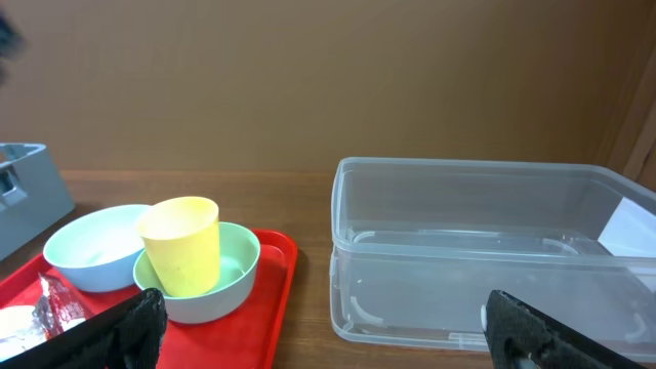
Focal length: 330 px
Relative to my fingers, the cup located at 178,223 is on my left.
